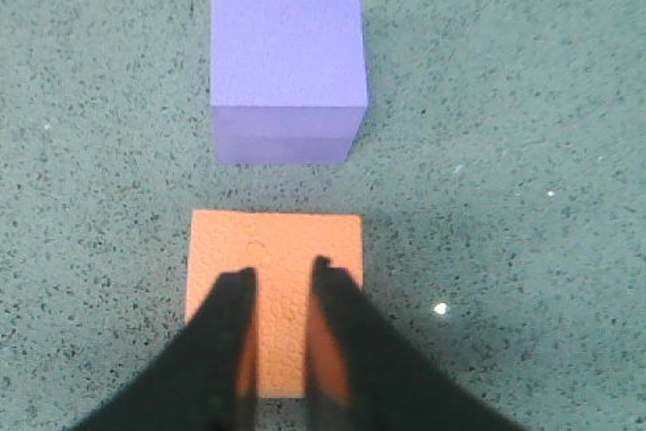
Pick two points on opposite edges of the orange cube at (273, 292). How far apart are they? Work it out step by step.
True size ≈ 6.1 cm
Opposite edges: (270, 398), (276, 213)
Size in the image = √((276 - 270)² + (398 - 213)²) = 185 px
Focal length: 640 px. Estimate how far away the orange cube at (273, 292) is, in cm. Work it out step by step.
Depth = focal length · true size / size in the image = 640 · 6.1 / 185 = 21.1 cm
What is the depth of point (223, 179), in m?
0.296
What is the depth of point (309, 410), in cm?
11.2
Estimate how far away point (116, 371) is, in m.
0.263
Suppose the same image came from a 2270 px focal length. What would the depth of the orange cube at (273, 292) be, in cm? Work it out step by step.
Depth = focal length · true size / size in the image = 2270 · 6.1 / 185 = 74.8 cm
